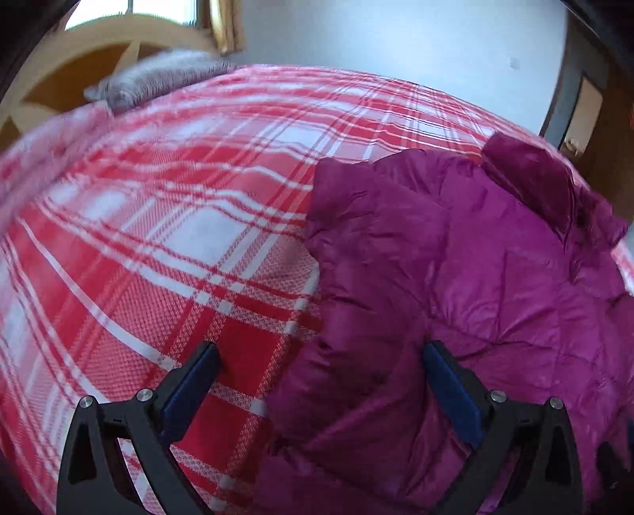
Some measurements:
What is the depth value of the bedspread located at 177,237? Answer in a sentence. The bedspread located at 177,237 has a depth from the camera of 151 millimetres.
How much deeper does the point at 389,96 sit in the image than the point at 386,472? Answer in a sentence. The extra depth of the point at 389,96 over the point at 386,472 is 369 millimetres.
please estimate depth for the point at 169,157
Answer in a sentence. Seen from the camera, the point at 169,157 lies at a depth of 226 millimetres.
The point at 264,95 from the bedspread located at 177,237, distance? Answer in a sentence. A straight line from the point at 264,95 to the bedspread located at 177,237 would be 406 millimetres long.
How far is the point at 169,157 away from the point at 389,96? Answer in a sentence. As the crow flies, the point at 169,157 to the point at 389,96 is 483 millimetres.
what depth is the point at 511,269 at
Answer in a sentence. From where the picture was taken, the point at 511,269 is about 108 millimetres away.
